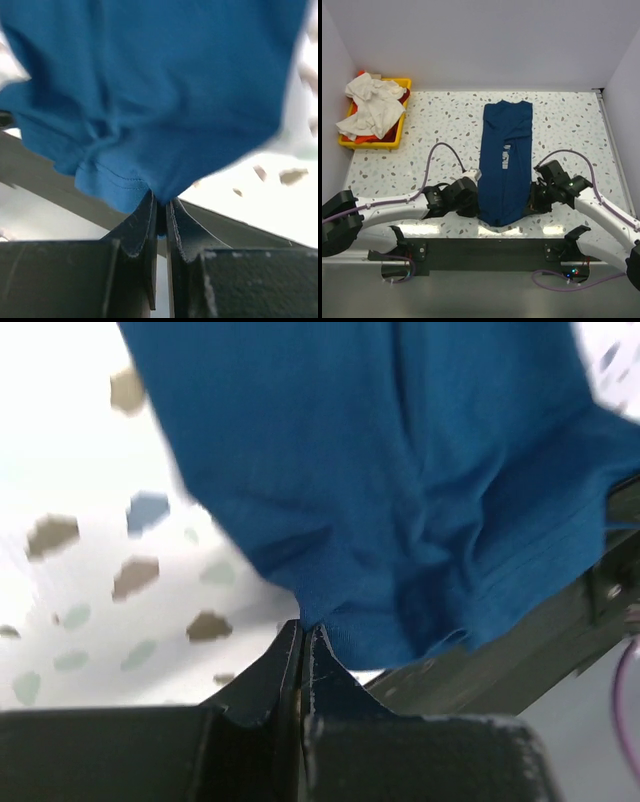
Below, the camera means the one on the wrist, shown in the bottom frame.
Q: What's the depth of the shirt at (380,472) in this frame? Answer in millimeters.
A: I'd say 182 millimeters.
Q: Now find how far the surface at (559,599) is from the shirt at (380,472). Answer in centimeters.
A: Estimated: 19.2 centimeters.
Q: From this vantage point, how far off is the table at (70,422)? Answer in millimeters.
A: I'd say 128 millimeters.
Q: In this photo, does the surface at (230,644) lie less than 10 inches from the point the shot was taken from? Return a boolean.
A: True
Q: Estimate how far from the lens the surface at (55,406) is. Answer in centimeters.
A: Estimated at 12.5 centimeters.
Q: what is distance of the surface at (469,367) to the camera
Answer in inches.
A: The depth is 7.6 inches.
